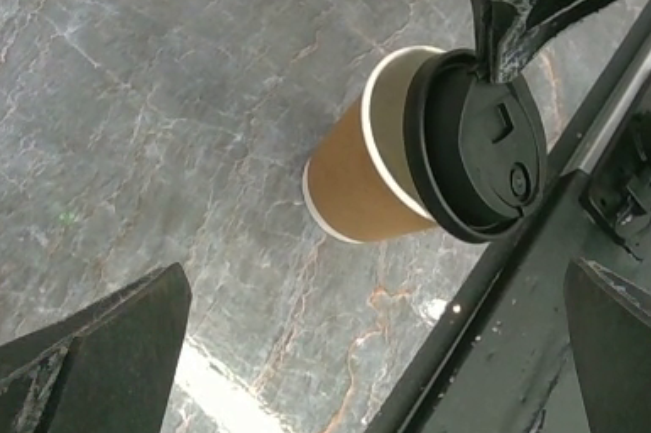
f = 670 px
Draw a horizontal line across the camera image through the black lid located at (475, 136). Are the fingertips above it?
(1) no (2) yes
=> (1)
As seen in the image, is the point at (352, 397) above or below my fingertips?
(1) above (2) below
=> (2)
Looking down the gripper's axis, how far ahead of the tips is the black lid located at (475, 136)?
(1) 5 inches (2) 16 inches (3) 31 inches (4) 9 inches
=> (1)
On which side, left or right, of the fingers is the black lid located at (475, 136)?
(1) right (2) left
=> (1)
